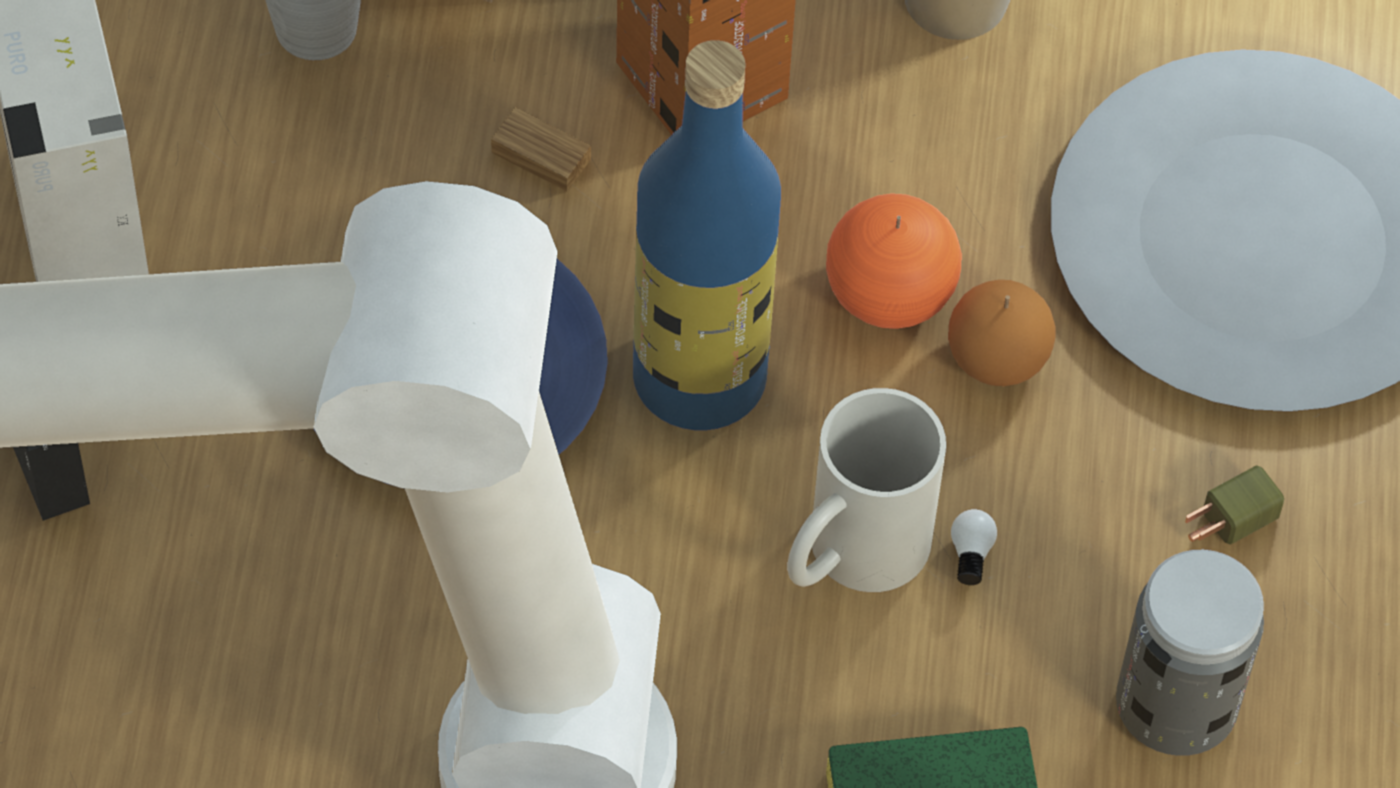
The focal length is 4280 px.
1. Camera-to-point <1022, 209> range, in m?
around 2.48 m
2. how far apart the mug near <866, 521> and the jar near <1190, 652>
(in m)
around 0.19 m
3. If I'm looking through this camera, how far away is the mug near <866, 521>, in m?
around 2.28 m
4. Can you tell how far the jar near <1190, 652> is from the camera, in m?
around 2.20 m
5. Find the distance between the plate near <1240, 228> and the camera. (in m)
around 2.47 m
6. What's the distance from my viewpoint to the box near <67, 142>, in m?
around 2.20 m
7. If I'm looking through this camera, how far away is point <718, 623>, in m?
around 2.33 m
